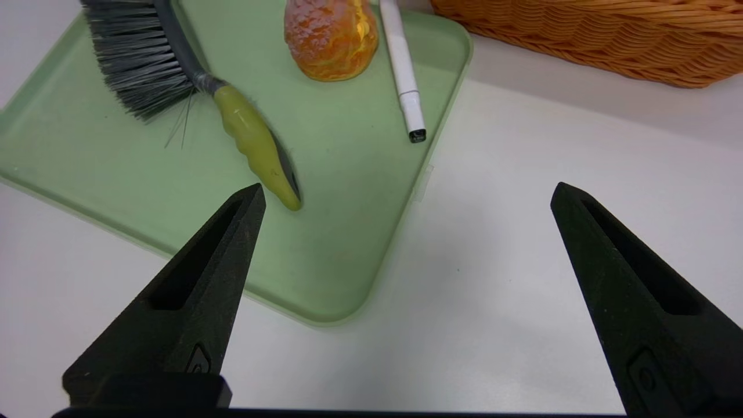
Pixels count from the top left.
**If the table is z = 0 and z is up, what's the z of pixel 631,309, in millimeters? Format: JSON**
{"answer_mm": 180}

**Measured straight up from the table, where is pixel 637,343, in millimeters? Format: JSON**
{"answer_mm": 180}

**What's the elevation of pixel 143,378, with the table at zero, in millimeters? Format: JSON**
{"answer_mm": 202}

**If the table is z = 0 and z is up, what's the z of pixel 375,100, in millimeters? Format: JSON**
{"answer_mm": 0}

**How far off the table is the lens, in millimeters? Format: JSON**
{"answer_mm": 262}

